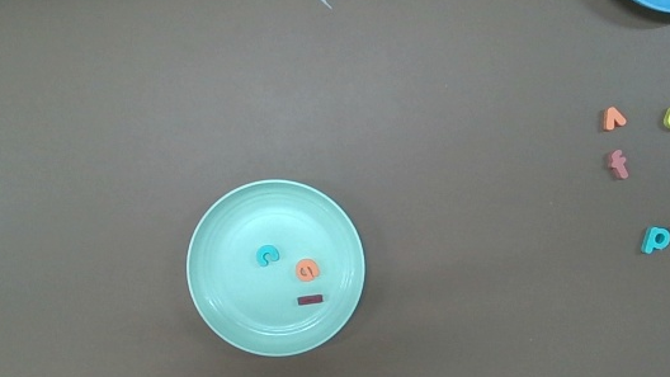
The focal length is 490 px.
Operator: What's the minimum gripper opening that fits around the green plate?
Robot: Edge to edge, the green plate spans 197 mm.
